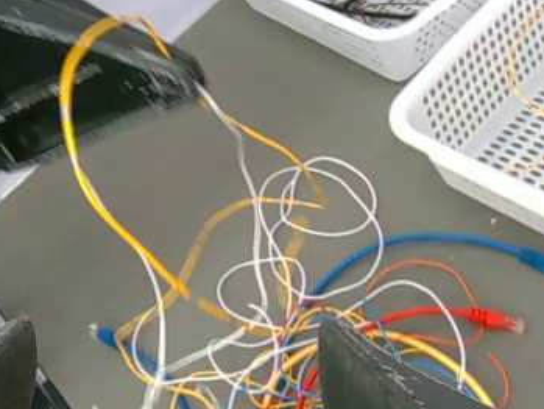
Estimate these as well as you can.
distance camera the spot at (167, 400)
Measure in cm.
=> I'd say 55.6 cm.
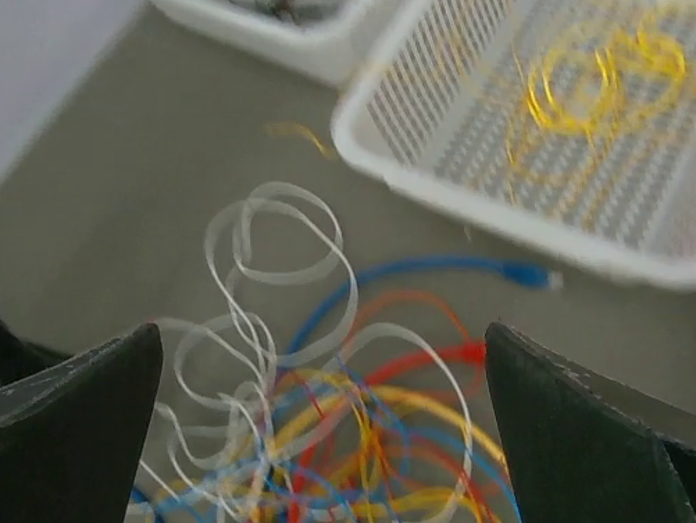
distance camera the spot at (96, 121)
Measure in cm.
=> I'd say 61.2 cm.
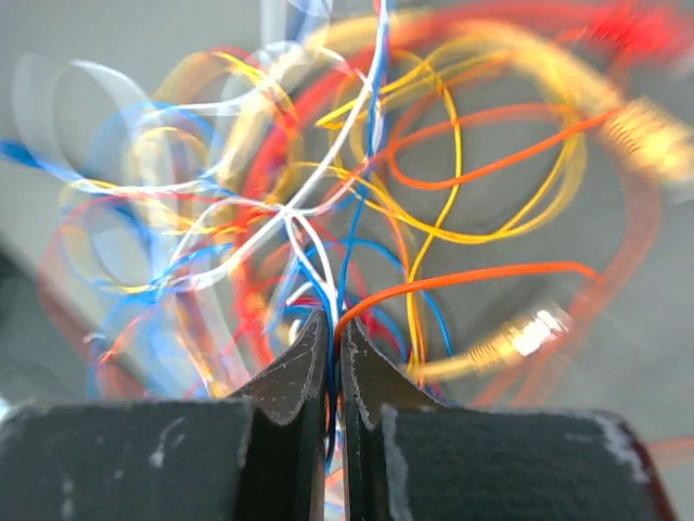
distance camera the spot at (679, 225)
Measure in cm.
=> I'd say 17.0 cm.
